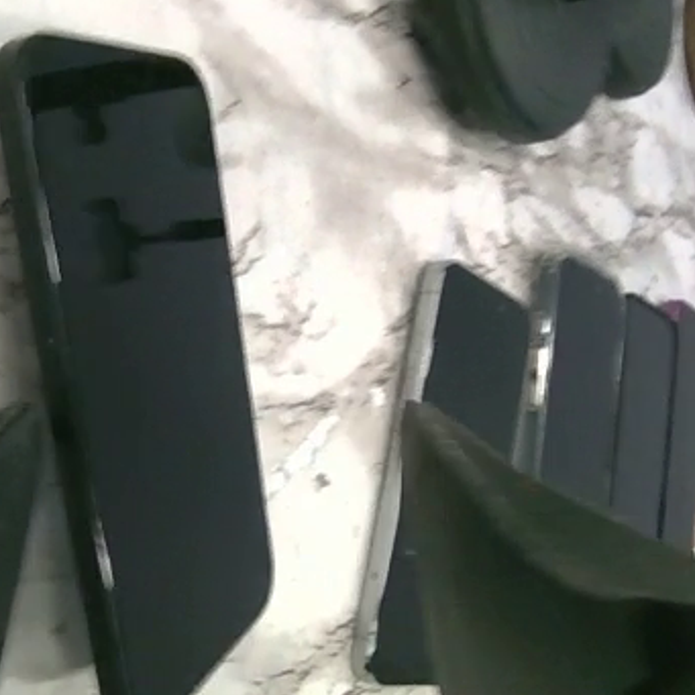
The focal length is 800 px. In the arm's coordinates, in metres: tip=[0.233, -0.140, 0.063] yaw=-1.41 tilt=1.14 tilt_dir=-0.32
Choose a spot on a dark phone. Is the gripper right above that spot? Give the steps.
Dark phone: pixel (651, 331)
Where the gripper would land: (125, 414)
Offset right in the image ≈ 0.338 m
Offset up in the image ≈ 0.028 m
Image right, in the arm's axes = (cos(yaw), sin(yaw)) = (cos(-1.41), sin(-1.41)) = (0.160, -0.987)
Image up, in the arm's axes = (-sin(yaw), cos(yaw)) = (0.987, 0.160)
Move = offset right × image right + offset up × image up = 0.338 × (0.160, -0.987) + 0.028 × (0.987, 0.160) = (0.082, -0.329) m
Target = tip + move = (0.233, -0.140) + (0.082, -0.329) = (0.315, -0.469) m
Distance to move = √(0.082² + (-0.329)²) = 0.339 m
Lined up (within 0.02 m)? 0.339 ≥ 0.02, so no
